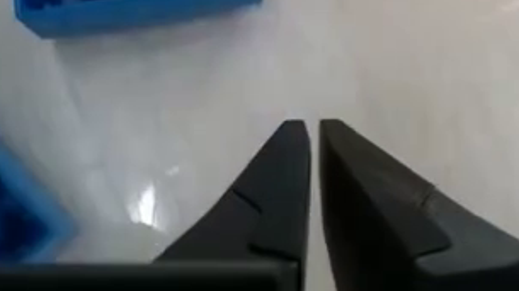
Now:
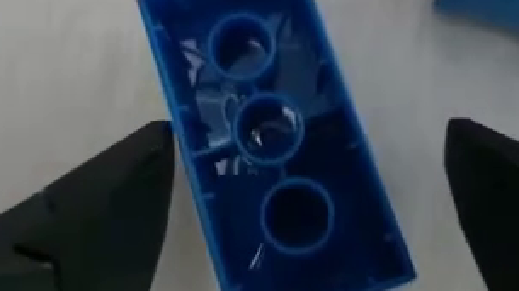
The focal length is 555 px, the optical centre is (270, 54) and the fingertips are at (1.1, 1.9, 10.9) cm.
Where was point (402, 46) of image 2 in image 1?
[37, 73]
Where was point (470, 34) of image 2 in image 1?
[77, 44]
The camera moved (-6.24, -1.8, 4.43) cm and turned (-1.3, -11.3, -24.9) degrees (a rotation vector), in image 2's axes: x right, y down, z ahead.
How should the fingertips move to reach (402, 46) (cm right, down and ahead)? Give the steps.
In image 1: (37, 73)
Lens distortion: small
Corrected for the turn = (37, 73) rotated by (1.3, 11.3, 24.9) degrees = (169, -12)
Disparity in x = 169 - 402 = -233 px
Pixels from centre = 169 - 270 = -101 px
Depth = (focal length * move right - pixels from centre * move ahead) / disparity = (555 * (-6.24) - (-101) * 4.43) / (-233) = (-3463.2 - (-447.43)) / (-233) = -3015.77 / (-233) = 12.9 cm
Right of the camera = (x - centre x) * depth / focal length = (402 - 270) * 12.9 / 555 = 3.1 cm
Down from the camera = (y - centre y) * depth / focal length = (46 - 54) * 12.9 / 555 = -0.2 cm
From the fingertips = (right, down, depth) - fingertips = (3.1, -0.2, 12.9) - (1.1, 1.9, 10.9) = (2.0, -2.1, 2.0) cm
Between the fingers? no
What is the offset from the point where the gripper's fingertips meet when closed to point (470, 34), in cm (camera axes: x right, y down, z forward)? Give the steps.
In image 1: (77, 44)
Lens distortion: small
Corrected for the turn = (77, 44) rotated by (1.3, 11.3, 24.9) degrees = (213, -22)
Disparity in x = 213 - 470 = -257 px
Pixels from centre = 213 - 270 = -57 px
Depth = (focal length * move right - pixels from centre * move ahead) / disparity = (555 * (-6.24) - (-57) * 4.43) / (-257) = (-3463.2 - (-252.51)) / (-257) = -3210.69 / (-257) = 12.5 cm
Right of the camera = (x - centre x) * depth / focal length = (470 - 270) * 12.5 / 555 = 4.5 cm
Down from the camera = (y - centre y) * depth / focal length = (34 - 54) * 12.5 / 555 = -0.5 cm
From the fingertips = (right, down, depth) - fingertips = (4.5, -0.5, 12.5) - (1.1, 1.9, 10.9) = (3.4, -2.4, 1.6) cm
Between the fingers? no
